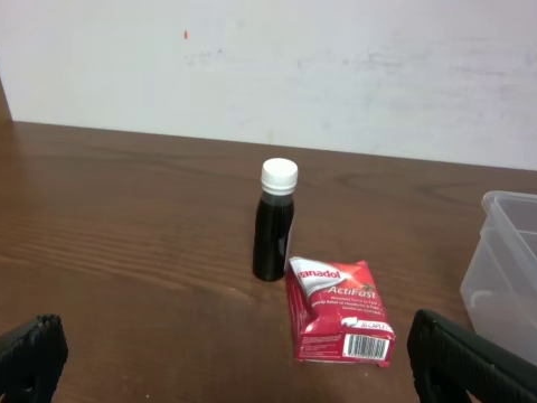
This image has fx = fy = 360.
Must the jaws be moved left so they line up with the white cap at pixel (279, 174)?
nope
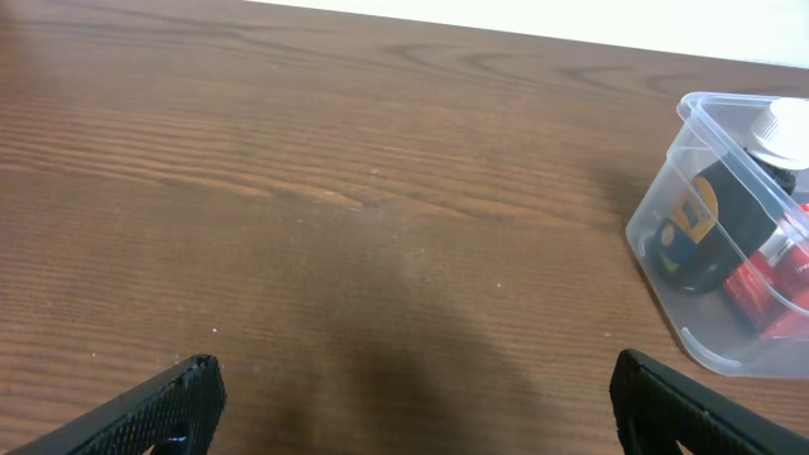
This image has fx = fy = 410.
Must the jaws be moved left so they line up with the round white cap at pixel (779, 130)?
nope
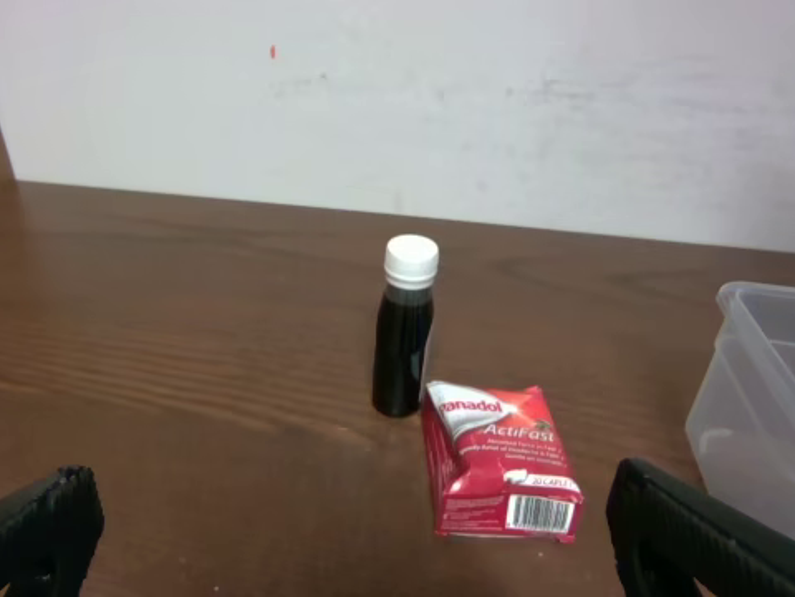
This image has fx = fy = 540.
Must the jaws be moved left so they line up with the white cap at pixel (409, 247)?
nope
